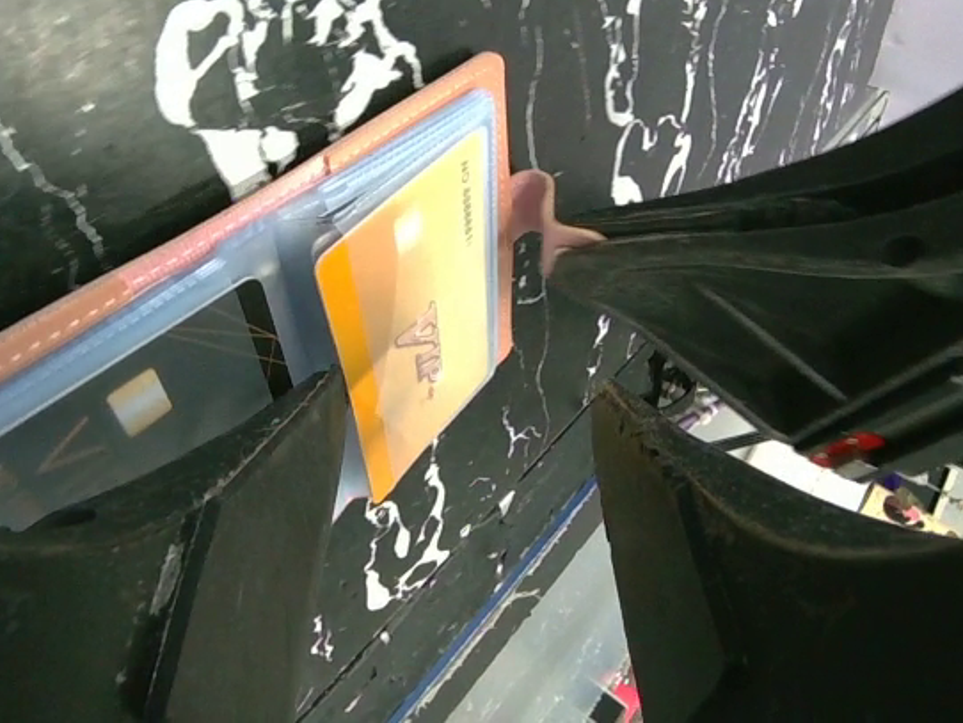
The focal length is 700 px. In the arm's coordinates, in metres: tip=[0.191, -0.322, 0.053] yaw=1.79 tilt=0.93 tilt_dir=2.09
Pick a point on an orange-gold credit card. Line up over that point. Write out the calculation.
Orange-gold credit card: pixel (405, 283)
Going straight down, the gripper lands at: (388, 347)
Gap right in the picture ≈ 0.008 m
Gap up in the picture ≈ 0.013 m
Picture right, in the arm's axes = (cos(yaw), sin(yaw)) = (cos(1.79), sin(1.79)) = (-0.217, 0.976)
Picture up, in the arm's axes = (-sin(yaw), cos(yaw)) = (-0.976, -0.217)
Move = gap right × picture right + gap up × picture up = 0.008 × (-0.217, 0.976) + 0.013 × (-0.976, -0.217) = (-0.014, 0.005) m
New position = tip + move = (0.191, -0.322) + (-0.014, 0.005) = (0.177, -0.317) m
Distance to move = √((-0.014)² + 0.005²) = 0.015 m
Lined up to begin with (within 0.02 m)? 0.015 < 0.02, so yes
